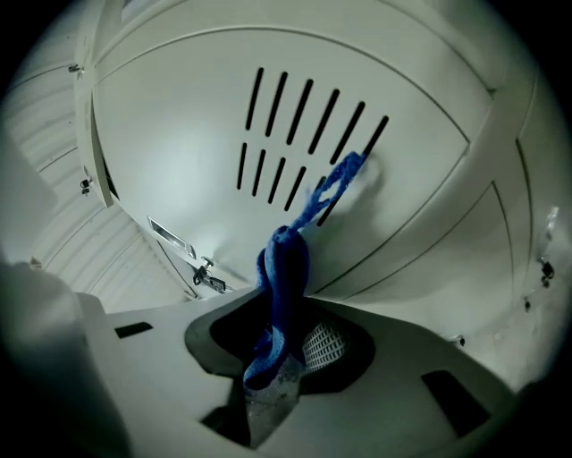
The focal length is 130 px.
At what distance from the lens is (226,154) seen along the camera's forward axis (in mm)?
70

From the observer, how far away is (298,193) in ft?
0.249

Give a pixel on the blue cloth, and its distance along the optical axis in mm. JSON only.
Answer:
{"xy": [284, 269], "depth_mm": 87}

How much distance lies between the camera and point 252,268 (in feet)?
0.491

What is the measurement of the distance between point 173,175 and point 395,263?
7.67 inches

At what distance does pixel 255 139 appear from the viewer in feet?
0.200

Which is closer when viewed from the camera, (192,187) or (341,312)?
(341,312)

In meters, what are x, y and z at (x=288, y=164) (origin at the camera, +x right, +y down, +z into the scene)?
(0.001, -0.032, 0.066)

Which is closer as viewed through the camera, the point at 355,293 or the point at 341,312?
the point at 341,312

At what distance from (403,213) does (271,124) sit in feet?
0.284

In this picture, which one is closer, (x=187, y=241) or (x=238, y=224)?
(x=238, y=224)

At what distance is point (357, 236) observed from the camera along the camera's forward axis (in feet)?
0.275

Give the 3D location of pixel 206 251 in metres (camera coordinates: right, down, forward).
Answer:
(-0.103, 0.034, 0.160)

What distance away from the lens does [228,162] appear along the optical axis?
0.073m

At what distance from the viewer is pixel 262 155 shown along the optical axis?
67 millimetres

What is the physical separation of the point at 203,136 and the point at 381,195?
0.353 feet

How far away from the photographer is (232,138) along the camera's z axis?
2.48 inches

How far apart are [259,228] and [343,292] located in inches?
4.28
